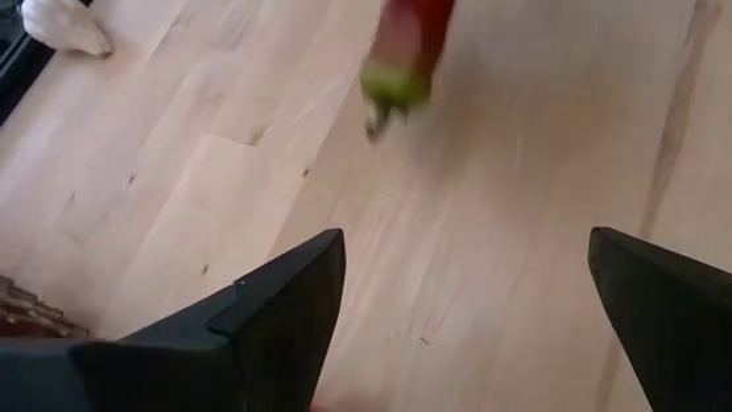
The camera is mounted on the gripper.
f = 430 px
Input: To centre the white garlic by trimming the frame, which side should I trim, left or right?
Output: right
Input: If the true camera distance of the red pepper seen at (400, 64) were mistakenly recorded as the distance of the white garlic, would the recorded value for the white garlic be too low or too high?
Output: too low
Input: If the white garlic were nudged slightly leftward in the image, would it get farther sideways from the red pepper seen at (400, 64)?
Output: yes
